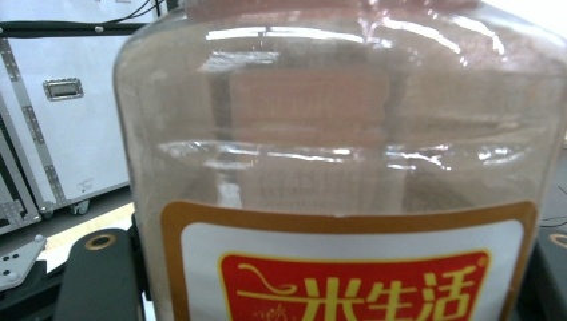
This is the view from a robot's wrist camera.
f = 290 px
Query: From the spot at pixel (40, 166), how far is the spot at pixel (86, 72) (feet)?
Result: 1.8 ft
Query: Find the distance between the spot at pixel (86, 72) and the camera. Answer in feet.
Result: 5.1 ft
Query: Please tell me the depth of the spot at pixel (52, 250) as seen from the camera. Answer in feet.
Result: 1.6 ft
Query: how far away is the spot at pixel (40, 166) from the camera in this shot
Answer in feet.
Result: 5.0 ft
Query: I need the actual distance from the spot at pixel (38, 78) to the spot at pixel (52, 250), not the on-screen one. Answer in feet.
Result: 4.5 ft
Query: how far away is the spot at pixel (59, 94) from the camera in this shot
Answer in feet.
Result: 4.9 ft
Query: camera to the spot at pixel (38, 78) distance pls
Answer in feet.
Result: 4.7 ft
